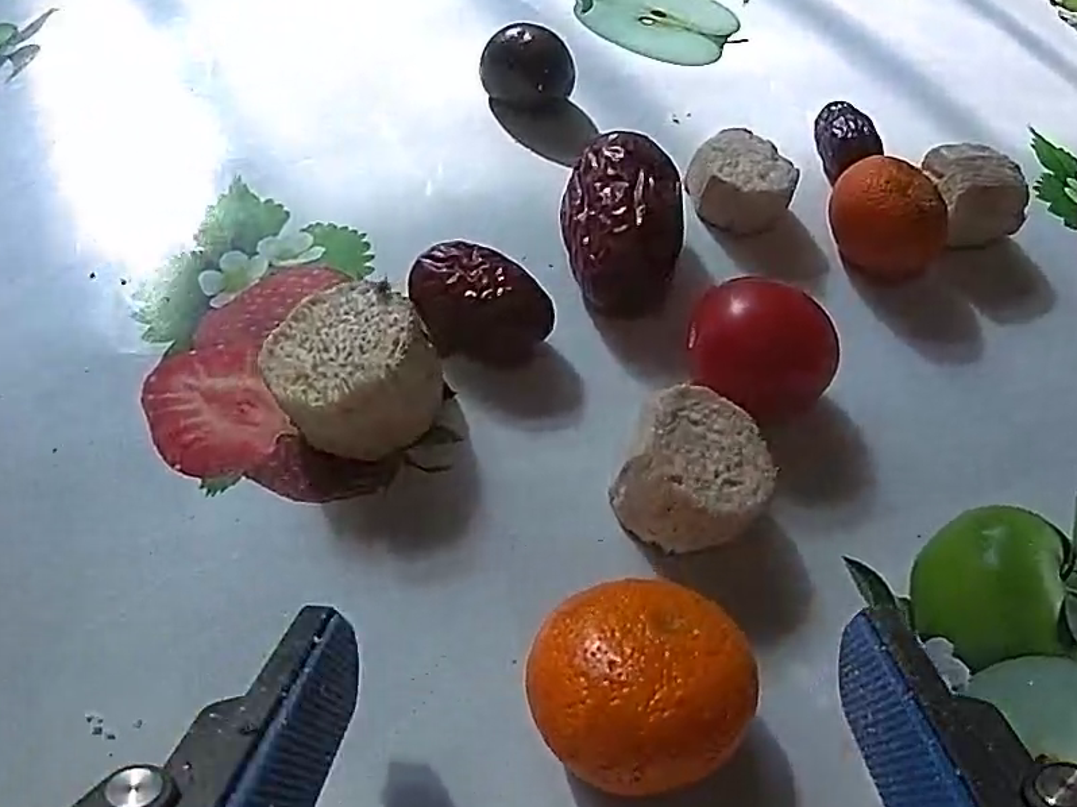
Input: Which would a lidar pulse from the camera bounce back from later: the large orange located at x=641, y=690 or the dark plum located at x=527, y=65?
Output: the dark plum
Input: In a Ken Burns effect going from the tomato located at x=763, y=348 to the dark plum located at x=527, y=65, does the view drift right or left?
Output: left
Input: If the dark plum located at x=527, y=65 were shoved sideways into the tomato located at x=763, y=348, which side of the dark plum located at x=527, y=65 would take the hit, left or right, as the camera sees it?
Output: right
